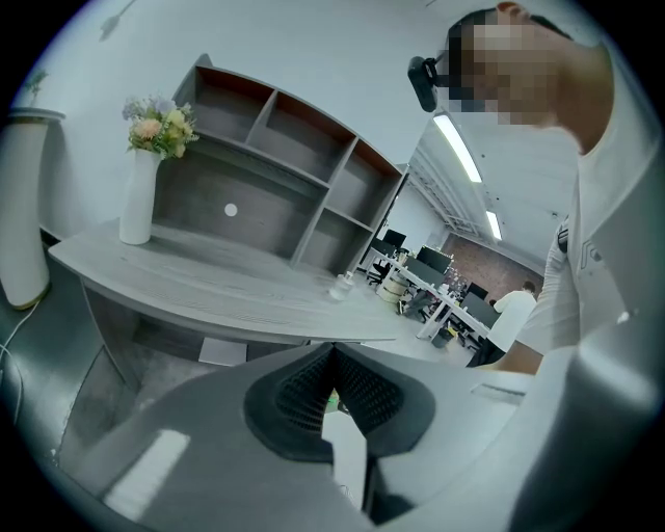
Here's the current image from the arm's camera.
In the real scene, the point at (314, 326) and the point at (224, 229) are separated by 0.5 m, point to point.
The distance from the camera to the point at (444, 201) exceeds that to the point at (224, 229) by 2.7 m.
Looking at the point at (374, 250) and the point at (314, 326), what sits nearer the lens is the point at (314, 326).
